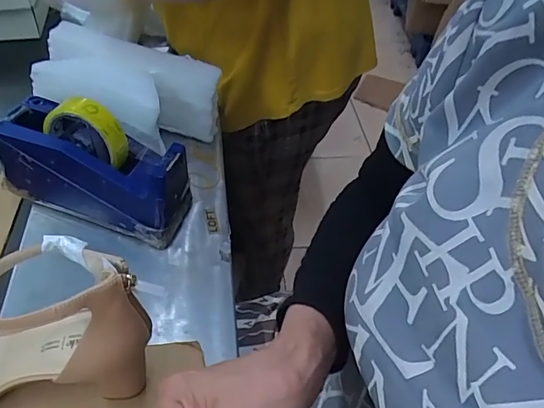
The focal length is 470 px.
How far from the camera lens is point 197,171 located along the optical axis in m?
0.590

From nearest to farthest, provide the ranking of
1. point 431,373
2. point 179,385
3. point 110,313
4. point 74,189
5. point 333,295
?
point 431,373, point 179,385, point 110,313, point 333,295, point 74,189

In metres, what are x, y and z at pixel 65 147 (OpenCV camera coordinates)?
(-0.208, -0.057, 0.450)

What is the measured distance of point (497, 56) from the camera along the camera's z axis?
8.60 inches

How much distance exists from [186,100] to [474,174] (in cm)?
43.1

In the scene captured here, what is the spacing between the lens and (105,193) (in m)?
0.467

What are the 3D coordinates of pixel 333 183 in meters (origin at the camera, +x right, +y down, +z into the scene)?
(0.221, -0.078, 1.791)

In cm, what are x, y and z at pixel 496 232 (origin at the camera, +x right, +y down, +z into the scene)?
(8.9, 1.1, 20.4)

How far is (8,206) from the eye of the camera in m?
0.517

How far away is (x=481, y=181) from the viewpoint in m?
0.212

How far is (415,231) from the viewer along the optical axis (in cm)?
23.3

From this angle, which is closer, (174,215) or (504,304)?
(504,304)

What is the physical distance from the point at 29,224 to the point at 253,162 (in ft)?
1.200

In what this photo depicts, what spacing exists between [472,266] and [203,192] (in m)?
0.397

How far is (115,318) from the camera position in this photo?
0.977ft

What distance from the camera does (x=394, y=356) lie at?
0.801 feet

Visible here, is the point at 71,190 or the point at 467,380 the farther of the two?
the point at 71,190

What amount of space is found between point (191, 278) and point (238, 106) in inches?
12.11

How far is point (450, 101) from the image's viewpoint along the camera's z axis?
237 mm

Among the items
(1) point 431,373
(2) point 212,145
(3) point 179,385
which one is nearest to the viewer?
(1) point 431,373

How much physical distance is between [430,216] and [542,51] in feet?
0.267

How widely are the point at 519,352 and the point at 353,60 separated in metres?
0.600

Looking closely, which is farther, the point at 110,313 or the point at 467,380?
the point at 110,313
